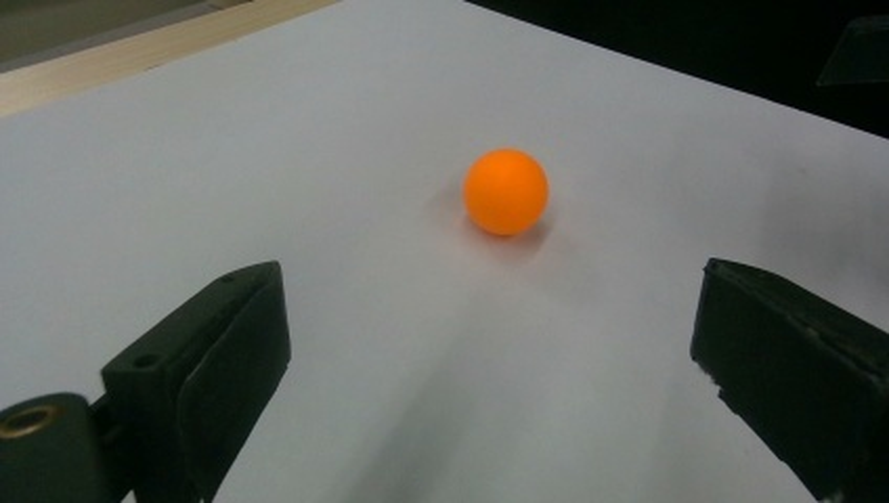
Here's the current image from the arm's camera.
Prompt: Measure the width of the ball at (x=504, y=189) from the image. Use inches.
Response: Approx. 1.5 in

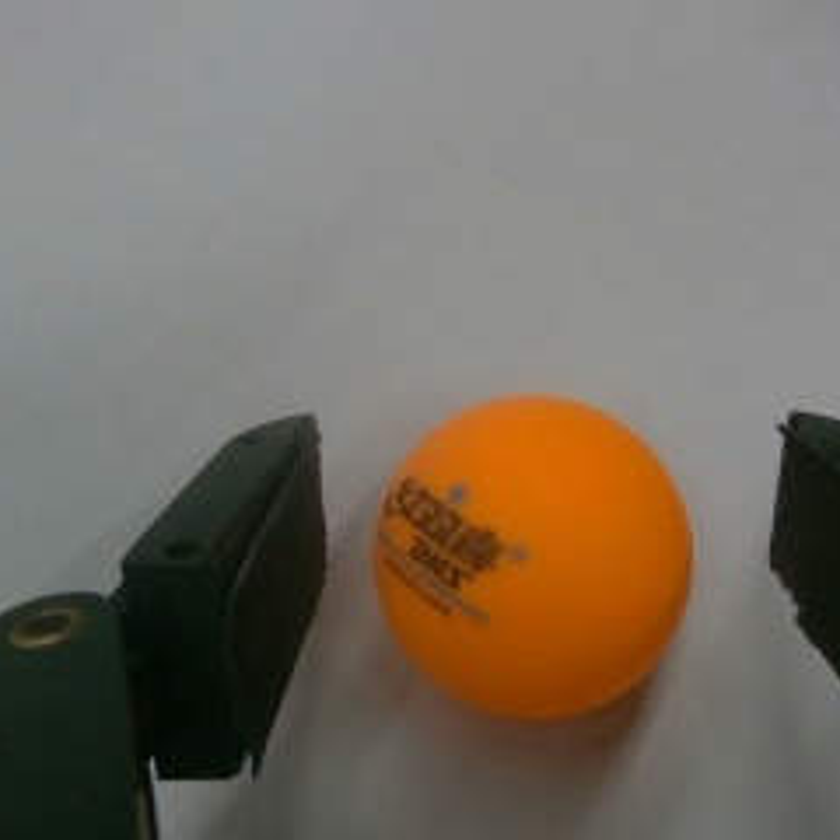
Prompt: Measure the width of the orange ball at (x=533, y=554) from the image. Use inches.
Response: Approx. 1.5 in

